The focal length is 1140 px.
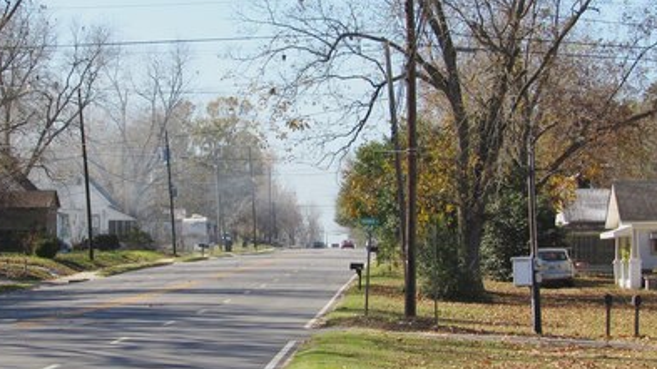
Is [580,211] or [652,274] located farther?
[580,211]

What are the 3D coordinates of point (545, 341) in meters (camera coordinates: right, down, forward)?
(4.69, 3.40, 25.05)

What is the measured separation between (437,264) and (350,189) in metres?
13.9

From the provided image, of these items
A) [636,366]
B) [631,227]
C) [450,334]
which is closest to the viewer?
[636,366]

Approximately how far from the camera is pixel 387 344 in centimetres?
2256

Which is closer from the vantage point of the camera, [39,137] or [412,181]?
[412,181]

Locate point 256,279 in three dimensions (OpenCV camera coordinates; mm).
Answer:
(-3098, 4106, 49069)

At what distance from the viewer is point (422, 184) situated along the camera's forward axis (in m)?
40.9

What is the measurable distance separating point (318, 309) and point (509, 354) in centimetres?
1108

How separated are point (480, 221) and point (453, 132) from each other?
3403mm

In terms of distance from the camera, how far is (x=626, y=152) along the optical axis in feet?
144

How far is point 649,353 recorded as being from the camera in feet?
76.9

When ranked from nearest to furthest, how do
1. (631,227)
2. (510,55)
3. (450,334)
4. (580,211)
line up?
1. (450,334)
2. (510,55)
3. (631,227)
4. (580,211)

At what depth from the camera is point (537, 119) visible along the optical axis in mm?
36925

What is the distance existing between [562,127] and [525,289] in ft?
30.7

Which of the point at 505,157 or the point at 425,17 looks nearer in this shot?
the point at 425,17

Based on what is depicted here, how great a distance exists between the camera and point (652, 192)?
51.0m

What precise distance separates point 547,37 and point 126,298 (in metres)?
15.9

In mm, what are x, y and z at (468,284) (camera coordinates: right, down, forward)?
(4713, 3374, 38767)

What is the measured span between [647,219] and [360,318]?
24.7 metres

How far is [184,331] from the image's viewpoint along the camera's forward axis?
24404mm

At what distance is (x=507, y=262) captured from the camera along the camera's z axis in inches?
2094

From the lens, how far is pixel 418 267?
132 ft
